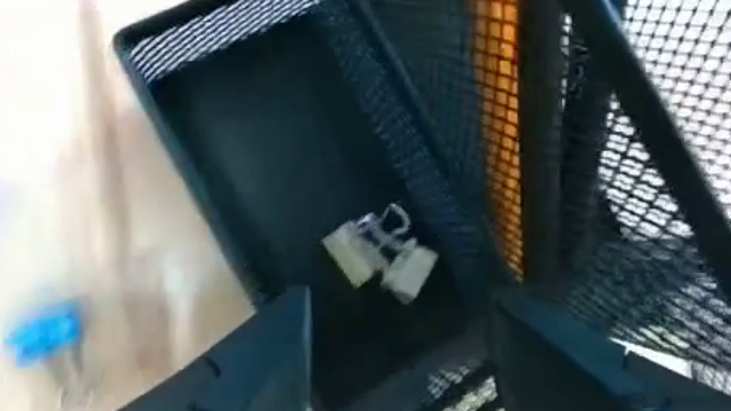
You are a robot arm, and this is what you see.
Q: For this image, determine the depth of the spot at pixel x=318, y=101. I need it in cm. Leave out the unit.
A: 15.8
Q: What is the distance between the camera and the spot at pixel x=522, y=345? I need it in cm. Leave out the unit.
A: 8.8
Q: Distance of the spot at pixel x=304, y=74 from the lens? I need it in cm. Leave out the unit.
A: 15.8
